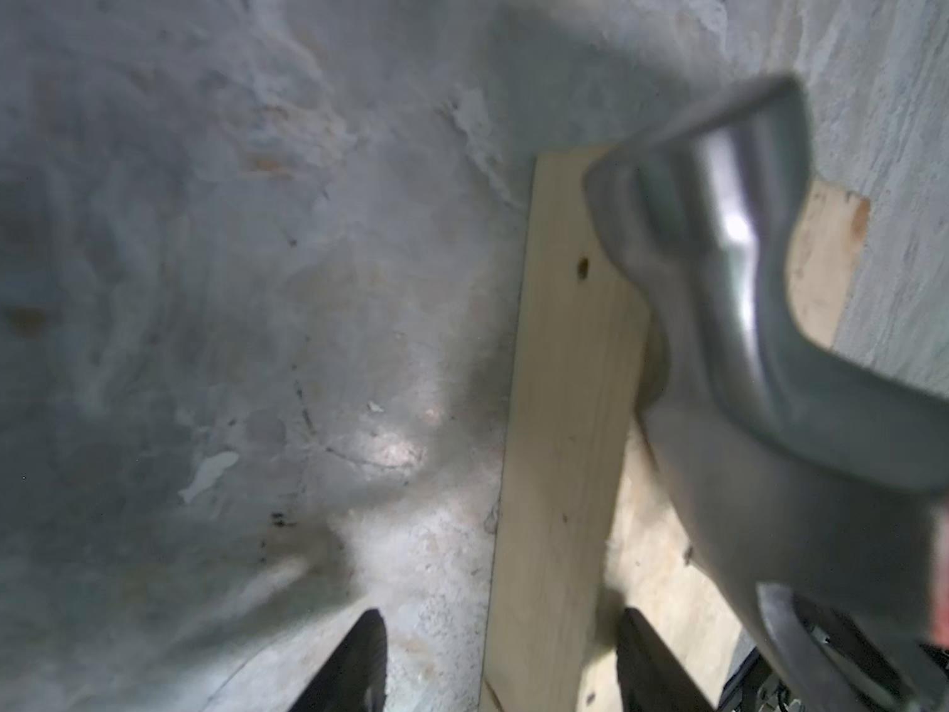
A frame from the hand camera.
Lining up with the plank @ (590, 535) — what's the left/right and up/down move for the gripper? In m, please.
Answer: Move 0.019 m right and 0.022 m up to align with the plank @ (590, 535).
